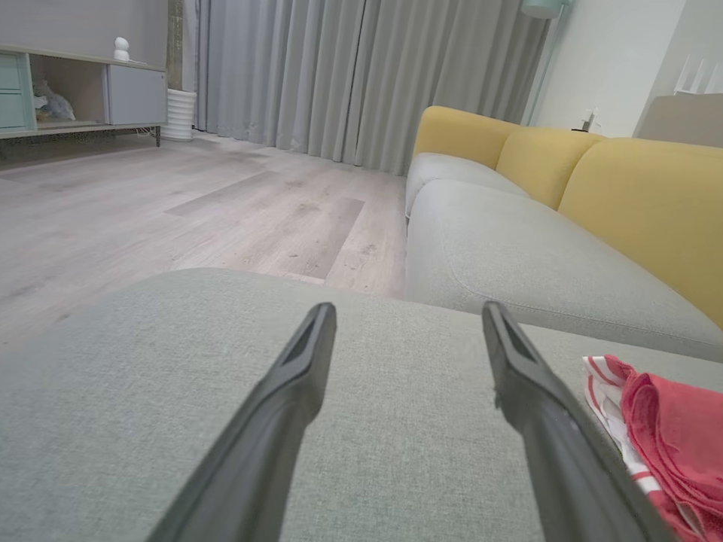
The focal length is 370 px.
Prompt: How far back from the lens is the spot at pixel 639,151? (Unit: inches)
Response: The camera is 41.8 inches from the spot at pixel 639,151.

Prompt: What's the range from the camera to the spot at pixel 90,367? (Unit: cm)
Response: The camera is 25.6 centimetres from the spot at pixel 90,367.

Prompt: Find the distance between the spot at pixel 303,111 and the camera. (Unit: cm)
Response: It's 342.4 centimetres away.

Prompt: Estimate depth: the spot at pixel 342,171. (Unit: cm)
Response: Its depth is about 313.6 centimetres.

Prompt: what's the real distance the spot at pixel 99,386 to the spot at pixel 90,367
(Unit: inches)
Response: It comes to 1.0 inches.

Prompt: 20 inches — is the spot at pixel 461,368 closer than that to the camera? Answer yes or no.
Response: yes

